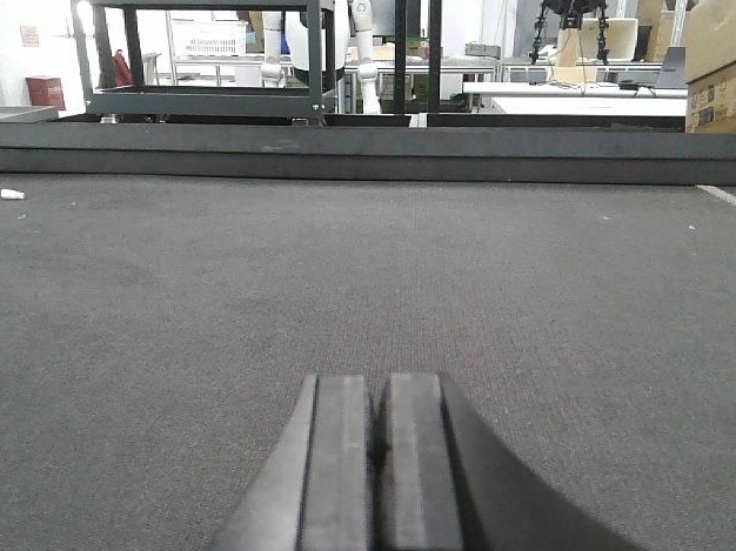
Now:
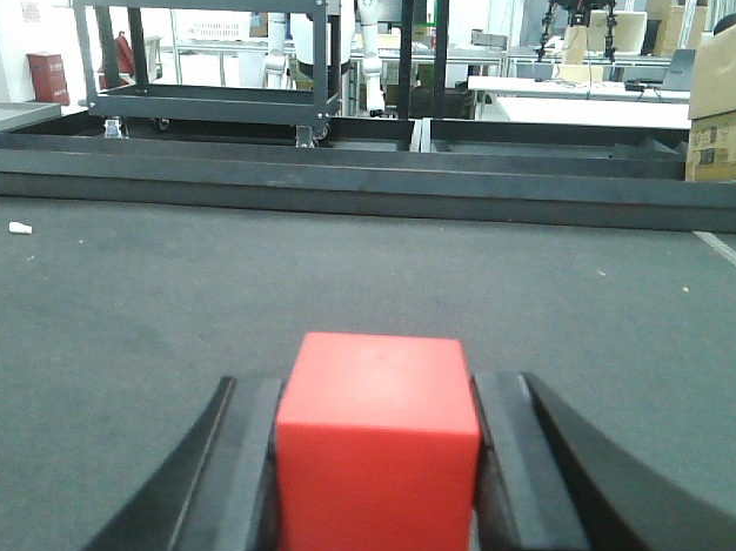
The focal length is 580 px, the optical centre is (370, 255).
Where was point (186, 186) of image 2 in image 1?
[180, 155]
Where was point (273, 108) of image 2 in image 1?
[269, 100]
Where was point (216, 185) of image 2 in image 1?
[211, 153]
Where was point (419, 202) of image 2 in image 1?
[416, 164]
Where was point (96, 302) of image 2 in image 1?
[88, 249]
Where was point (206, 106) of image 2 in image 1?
[202, 100]
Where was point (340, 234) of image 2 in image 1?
[337, 194]
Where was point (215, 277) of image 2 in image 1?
[210, 229]
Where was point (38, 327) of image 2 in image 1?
[27, 268]
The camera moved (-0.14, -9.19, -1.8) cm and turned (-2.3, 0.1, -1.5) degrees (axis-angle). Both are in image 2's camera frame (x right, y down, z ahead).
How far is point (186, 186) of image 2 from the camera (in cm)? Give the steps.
Match in image 1: (180, 155)
Lens distortion: small
Corrected for the turn = (180, 155) rotated by (2.3, -0.1, 1.5) degrees = (180, 126)
Shift in y = 126 - 186 = -60 px
Pixels from centre = 126 - 255 = -129 px
Depth = (focal length · move down - pixels from centre · move ahead) / shift = (580 · (-9.19) - (-129) · (-1.8)) / (-60) = (-5330.2 - 232.2) / (-60) = -5562.4 / (-60) = 92.7 cm
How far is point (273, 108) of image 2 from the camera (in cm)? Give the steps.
Match in image 1: (269, 100)
Lens distortion: small
Corrected for the turn = (269, 100) rotated by (2.3, -0.1, 1.5) degrees = (271, 72)
Shift in y = 72 - 108 = -36 px
Pixels from centre = 72 - 255 = -183 px
Depth = (focal length · move down - pixels from centre · move ahead) / shift = (580 · (-9.19) - (-183) · (-1.8)) / (-36) = (-5330.2 - 329.4) / (-36) = -5659.6 / (-36) = 157.2 cm
